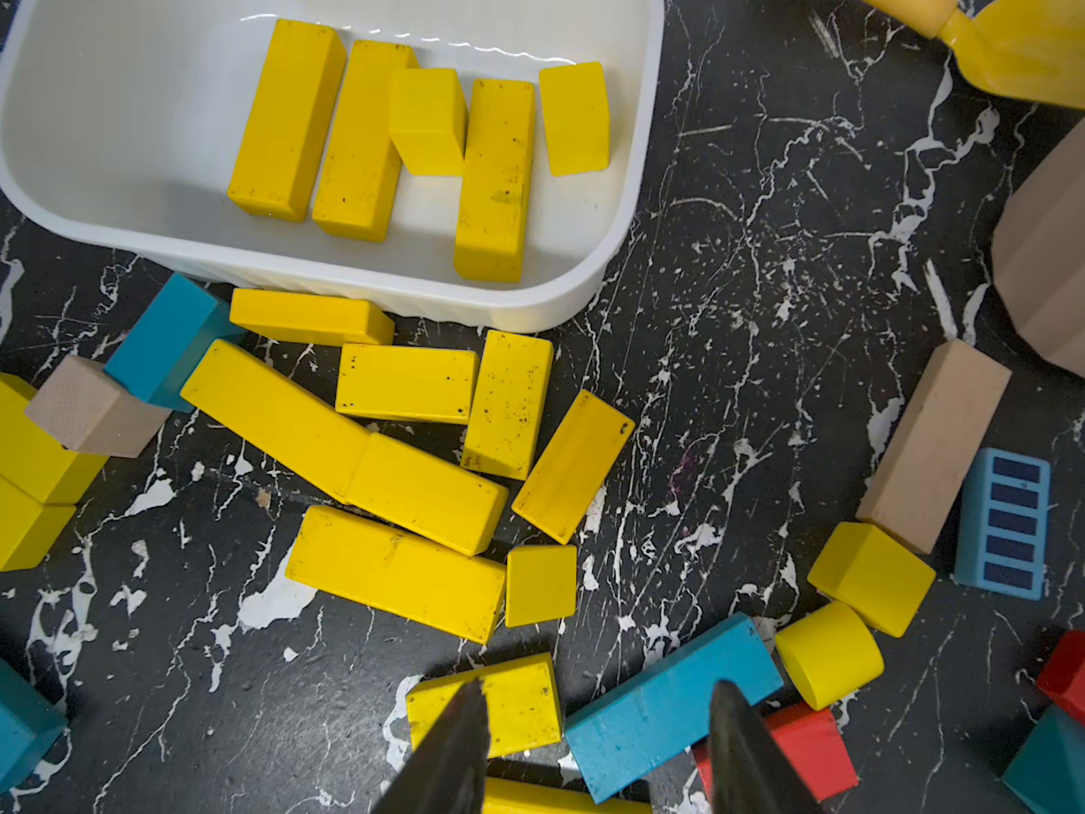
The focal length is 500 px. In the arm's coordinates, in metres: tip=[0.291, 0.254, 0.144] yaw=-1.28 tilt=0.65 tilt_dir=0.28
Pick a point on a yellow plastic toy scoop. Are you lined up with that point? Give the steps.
Yellow plastic toy scoop: at (1053, 43)
Going straight down, the gripper lands at: (601, 602)
Error right in the image: about 0.231 m
Error up in the image: about 0.259 m
Image right, in the arm's axes = (cos(yaw), sin(yaw)) = (cos(-1.28), sin(-1.28)) = (0.287, -0.958)
Image up, in the arm's axes = (-sin(yaw), cos(yaw)) = (0.958, 0.287)
Move = error right * image right + error up * image up = 0.231 * (0.287, -0.958) + 0.259 * (0.958, 0.287) = (0.314, -0.147) m
New position = tip + move = (0.291, 0.254) + (0.314, -0.147) = (0.605, 0.107) m
Length of the move = sqrt(0.314^2 + (-0.147)^2) = 0.347 m
Lined up (within 0.02 m)? 0.347 >= 0.02, so no
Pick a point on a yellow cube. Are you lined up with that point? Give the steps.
Yellow cube: at (284, 135)
Going straight down, the gripper lands at: (601, 602)
Error right in the image: about -0.150 m
Error up in the image: about 0.199 m
Image right, in the arm's axes = (cos(yaw), sin(yaw)) = (cos(-1.28), sin(-1.28)) = (0.287, -0.958)
Image up, in the arm's axes = (-sin(yaw), cos(yaw)) = (0.958, 0.287)
Move = error right * image right + error up * image up = -0.150 * (0.287, -0.958) + 0.199 * (0.958, 0.287) = (0.148, 0.201) m
New position = tip + move = (0.291, 0.254) + (0.148, 0.201) = (0.439, 0.455) m
Length of the move = sqrt(0.148^2 + 0.201^2) = 0.250 m
Lined up (within 0.02 m)? 0.250 >= 0.02, so no
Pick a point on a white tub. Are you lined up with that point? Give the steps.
White tub: at (131, 58)
Going straight down, the gripper lands at: (601, 602)
Error right in the image: about -0.201 m
Error up in the image: about 0.214 m
Image right, in the arm's axes = (cos(yaw), sin(yaw)) = (cos(-1.28), sin(-1.28)) = (0.287, -0.958)
Image up, in the arm's axes = (-sin(yaw), cos(yaw)) = (0.958, 0.287)
Move = error right * image right + error up * image up = -0.201 * (0.287, -0.958) + 0.214 * (0.958, 0.287) = (0.147, 0.254) m
New position = tip + move = (0.291, 0.254) + (0.147, 0.254) = (0.438, 0.508) m
Length of the move = sqrt(0.147^2 + 0.254^2) = 0.293 m
Lined up (within 0.02 m)? 0.293 >= 0.02, so no
